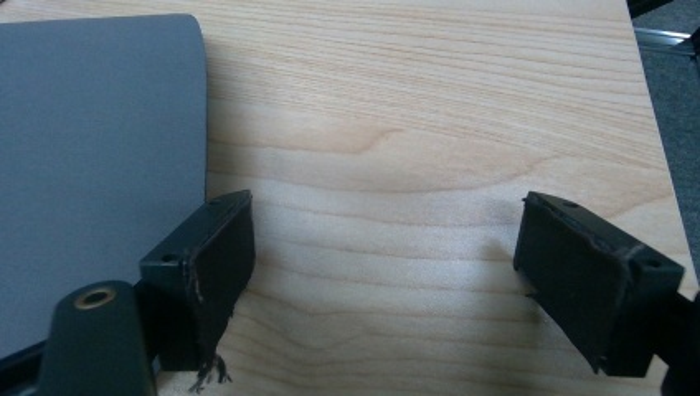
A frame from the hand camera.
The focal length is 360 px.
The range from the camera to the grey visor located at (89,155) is 12.0 cm.
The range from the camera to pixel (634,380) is 8.2 cm.
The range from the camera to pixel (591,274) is 6.9 cm.
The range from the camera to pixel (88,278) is 10.4 cm.
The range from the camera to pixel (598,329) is 6.8 cm.
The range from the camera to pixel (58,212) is 11.2 cm.
